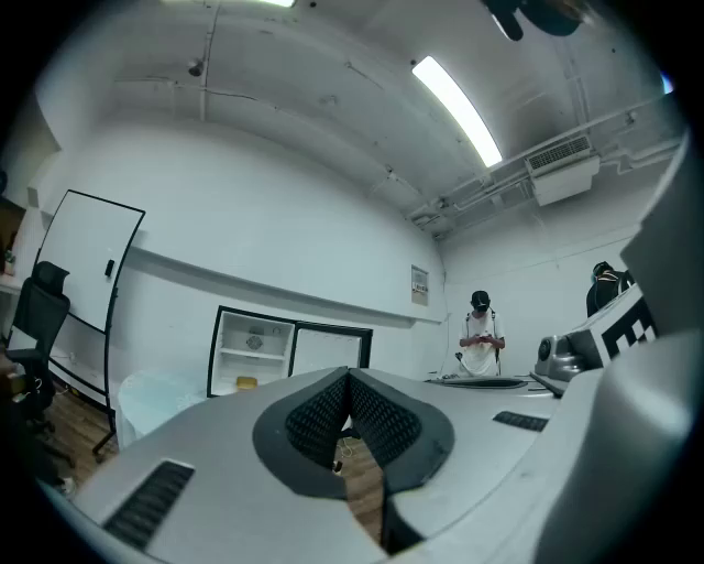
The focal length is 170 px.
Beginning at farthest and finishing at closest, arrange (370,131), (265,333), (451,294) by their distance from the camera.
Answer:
(451,294)
(370,131)
(265,333)

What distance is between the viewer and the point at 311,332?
776 millimetres

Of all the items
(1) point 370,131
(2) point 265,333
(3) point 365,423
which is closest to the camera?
(3) point 365,423

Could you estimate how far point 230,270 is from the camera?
1128 millimetres

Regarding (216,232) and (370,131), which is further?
(370,131)

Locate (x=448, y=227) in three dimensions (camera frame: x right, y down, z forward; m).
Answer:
(1.685, -0.970, 2.612)

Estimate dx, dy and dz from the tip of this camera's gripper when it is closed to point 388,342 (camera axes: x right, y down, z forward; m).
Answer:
(0.425, 0.655, 1.780)

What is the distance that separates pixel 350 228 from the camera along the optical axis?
1.840 m

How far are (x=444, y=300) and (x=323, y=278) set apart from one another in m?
2.166

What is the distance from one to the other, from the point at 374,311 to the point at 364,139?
6.531 ft

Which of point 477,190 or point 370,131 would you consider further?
point 477,190

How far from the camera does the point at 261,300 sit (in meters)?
1.309

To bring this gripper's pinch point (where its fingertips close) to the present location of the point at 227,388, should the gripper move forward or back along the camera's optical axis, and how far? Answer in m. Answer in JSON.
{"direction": "forward", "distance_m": 0.563}

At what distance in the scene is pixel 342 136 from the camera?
4.797 feet

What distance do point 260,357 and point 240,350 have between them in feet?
0.437

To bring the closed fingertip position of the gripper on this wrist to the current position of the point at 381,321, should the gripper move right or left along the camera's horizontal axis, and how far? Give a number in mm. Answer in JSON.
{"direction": "right", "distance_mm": 329}

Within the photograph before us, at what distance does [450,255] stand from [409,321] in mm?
1521

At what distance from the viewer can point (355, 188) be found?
6.682 feet

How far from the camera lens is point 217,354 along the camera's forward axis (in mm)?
623

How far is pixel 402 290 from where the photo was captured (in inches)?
81.96

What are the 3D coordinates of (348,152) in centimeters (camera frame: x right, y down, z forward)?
(-5.0, -152.2, 165.6)

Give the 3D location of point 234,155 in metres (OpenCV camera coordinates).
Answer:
(-1.218, -1.315, 1.259)

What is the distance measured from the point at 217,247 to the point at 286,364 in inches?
41.40

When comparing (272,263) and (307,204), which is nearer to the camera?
(272,263)

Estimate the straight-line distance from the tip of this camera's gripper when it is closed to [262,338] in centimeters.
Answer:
102.9

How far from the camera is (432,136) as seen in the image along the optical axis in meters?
1.372

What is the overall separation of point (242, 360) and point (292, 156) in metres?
2.101
